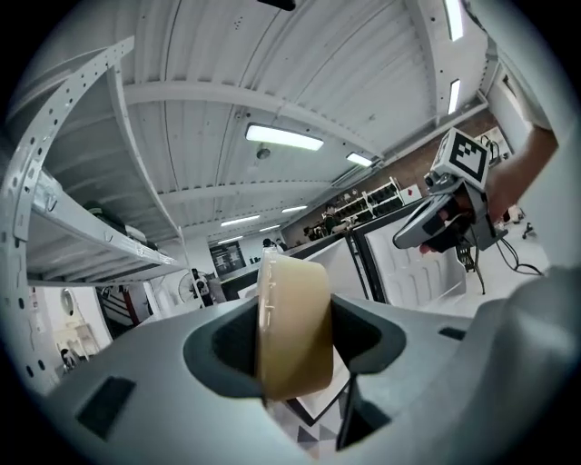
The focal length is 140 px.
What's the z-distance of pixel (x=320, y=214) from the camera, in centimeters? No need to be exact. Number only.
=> 463
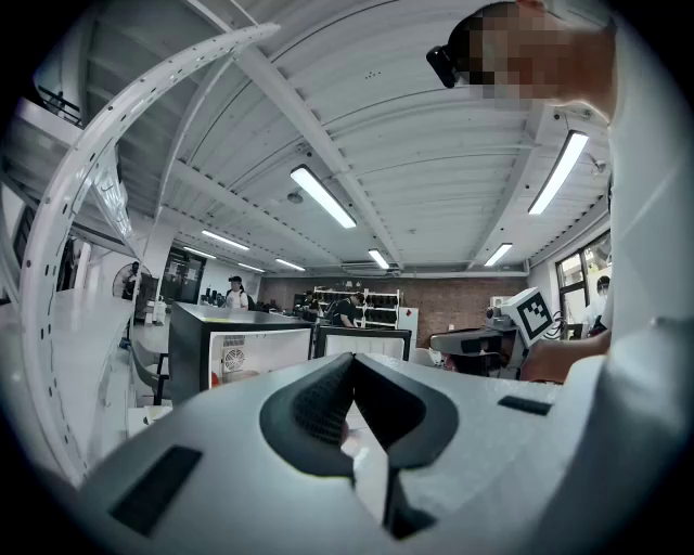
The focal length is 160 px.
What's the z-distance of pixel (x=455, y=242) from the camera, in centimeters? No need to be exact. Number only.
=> 310
